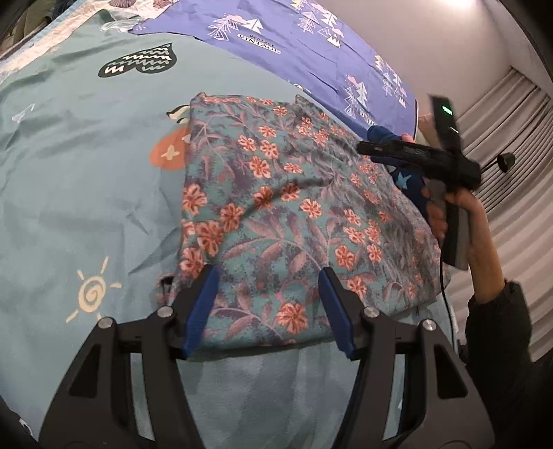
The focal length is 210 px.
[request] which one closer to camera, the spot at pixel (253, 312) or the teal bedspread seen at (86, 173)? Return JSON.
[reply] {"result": "spot at pixel (253, 312)"}
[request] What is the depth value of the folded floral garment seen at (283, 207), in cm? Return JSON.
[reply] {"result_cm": 14.6}
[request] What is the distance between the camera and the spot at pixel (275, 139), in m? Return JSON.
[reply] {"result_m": 0.189}
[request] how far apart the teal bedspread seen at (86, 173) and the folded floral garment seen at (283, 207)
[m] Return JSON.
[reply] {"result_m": 0.170}
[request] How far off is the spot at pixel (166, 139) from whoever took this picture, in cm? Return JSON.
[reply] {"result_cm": 17.8}
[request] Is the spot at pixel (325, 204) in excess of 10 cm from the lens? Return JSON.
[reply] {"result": true}
